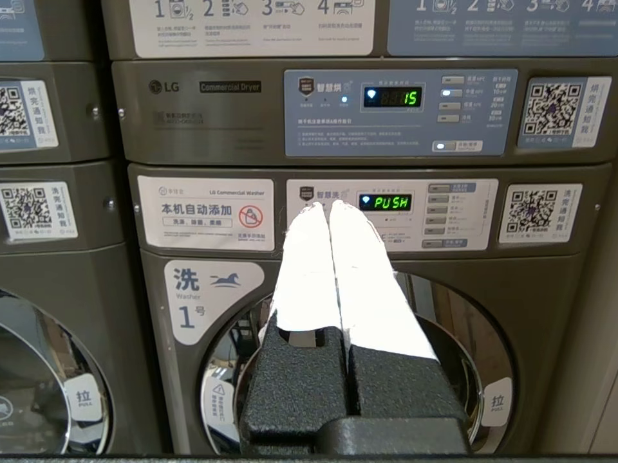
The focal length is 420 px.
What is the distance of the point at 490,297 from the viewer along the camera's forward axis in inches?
25.24

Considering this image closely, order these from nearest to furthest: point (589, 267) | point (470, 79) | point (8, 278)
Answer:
point (470, 79)
point (8, 278)
point (589, 267)

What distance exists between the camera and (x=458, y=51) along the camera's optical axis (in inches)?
19.50

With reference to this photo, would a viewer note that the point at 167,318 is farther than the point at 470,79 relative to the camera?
Yes

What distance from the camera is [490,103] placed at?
51.9cm

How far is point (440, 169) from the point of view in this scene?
550 mm

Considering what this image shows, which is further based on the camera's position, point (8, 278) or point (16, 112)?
point (8, 278)

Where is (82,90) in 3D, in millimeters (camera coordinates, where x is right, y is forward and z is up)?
(-303, 548, 188)

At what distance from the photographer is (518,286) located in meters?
0.637

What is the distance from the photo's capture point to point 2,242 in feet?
1.955

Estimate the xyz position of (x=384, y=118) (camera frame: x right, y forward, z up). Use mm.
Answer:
(93, 521, 140)

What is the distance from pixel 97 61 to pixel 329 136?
328 millimetres

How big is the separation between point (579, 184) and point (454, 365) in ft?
1.090

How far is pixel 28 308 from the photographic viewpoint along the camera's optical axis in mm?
647

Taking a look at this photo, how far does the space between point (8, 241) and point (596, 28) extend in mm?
821

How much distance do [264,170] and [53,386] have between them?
54.2 cm

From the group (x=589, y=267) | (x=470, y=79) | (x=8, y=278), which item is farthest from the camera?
(x=589, y=267)

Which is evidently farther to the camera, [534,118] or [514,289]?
[514,289]

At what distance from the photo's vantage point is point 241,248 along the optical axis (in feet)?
1.948

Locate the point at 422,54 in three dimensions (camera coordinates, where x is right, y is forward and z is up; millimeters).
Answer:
(133, 495, 207)

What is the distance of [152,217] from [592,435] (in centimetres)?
84.6

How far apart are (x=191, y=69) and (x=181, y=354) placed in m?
0.435

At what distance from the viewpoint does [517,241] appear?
0.604m
